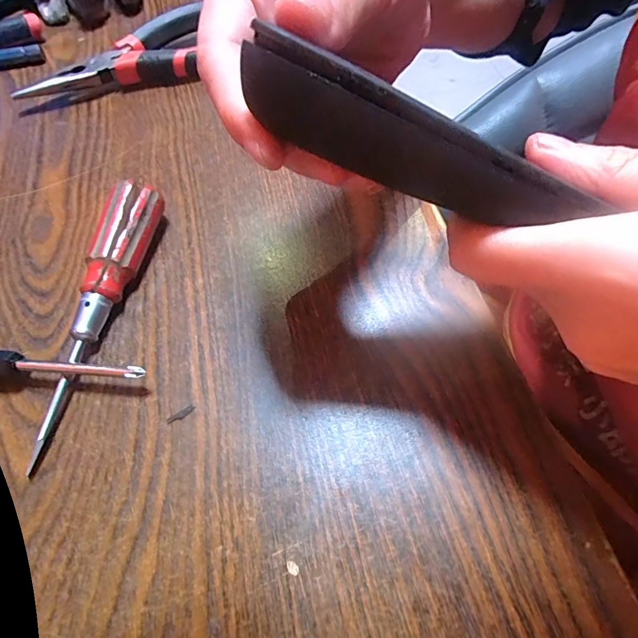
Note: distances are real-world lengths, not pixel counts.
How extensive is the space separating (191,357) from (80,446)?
57mm

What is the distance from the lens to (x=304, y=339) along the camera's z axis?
0.197 meters

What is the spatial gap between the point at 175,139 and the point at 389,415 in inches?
8.45

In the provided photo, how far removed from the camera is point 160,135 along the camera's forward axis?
26.9 centimetres

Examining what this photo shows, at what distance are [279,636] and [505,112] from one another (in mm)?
543

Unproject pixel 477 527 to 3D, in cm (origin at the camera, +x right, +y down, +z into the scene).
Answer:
(5.9, 7.8, 15.7)

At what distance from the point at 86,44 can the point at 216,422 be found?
1.040ft

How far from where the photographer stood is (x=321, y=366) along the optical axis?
0.625 ft

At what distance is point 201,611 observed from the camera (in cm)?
14.7

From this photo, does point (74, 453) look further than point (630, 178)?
Yes

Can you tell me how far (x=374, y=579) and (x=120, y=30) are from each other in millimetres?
405

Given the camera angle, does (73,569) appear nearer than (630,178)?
No

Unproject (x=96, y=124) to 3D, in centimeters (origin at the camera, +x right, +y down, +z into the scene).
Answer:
(-14.6, -12.8, 27.8)

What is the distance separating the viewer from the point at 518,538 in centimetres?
15.5

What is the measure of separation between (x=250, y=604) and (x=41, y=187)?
24.9 centimetres

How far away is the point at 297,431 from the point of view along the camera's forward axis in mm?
176

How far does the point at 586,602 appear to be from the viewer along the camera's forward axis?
145 millimetres

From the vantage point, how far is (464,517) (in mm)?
158

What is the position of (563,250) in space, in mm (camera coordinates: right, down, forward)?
(61, -17, 105)

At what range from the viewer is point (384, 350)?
0.634 ft

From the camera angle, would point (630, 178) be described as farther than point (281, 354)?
No

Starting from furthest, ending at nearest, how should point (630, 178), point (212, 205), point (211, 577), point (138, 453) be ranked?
1. point (212, 205)
2. point (138, 453)
3. point (211, 577)
4. point (630, 178)

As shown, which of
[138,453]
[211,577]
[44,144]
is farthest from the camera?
[44,144]
